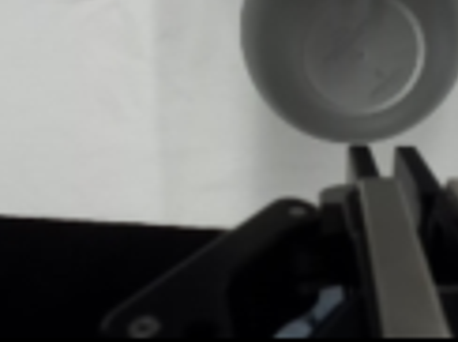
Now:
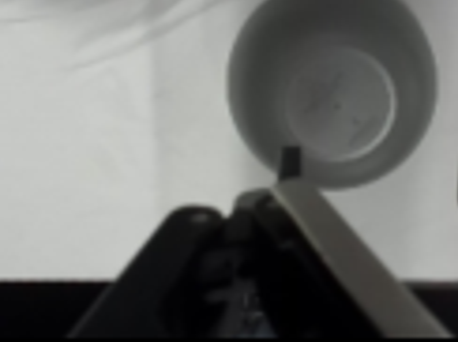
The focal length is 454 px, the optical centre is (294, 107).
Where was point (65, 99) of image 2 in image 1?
[67, 34]
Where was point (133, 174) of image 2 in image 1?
[139, 117]
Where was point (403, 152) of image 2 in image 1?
[426, 108]
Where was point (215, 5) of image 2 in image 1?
out of view
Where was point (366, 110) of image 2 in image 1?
[390, 62]
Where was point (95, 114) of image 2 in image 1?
[99, 52]
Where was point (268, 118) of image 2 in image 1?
[284, 65]
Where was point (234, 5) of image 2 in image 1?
out of view
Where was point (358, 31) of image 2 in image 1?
out of view
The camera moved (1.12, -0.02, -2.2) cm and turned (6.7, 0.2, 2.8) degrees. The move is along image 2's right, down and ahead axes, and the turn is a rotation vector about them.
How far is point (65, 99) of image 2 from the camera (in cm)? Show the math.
In image 1: (67, 34)
Lens distortion: small
Without the rotation = (67, 34) rotated by (-6.7, -0.2, -2.8) degrees = (65, 99)
Disparity in x = 65 − 65 = 0 px, too small to triangulate
Estimated depth ≈ 38.5 cm
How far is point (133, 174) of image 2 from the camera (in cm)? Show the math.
In image 1: (139, 117)
Lens distortion: small
Without the rotation = (139, 117) rotated by (-6.7, -0.2, -2.8) degrees = (138, 178)
Disparity in x = 138 − 133 = 5 px, too small to triangulate
Estimated depth ≈ 40.2 cm
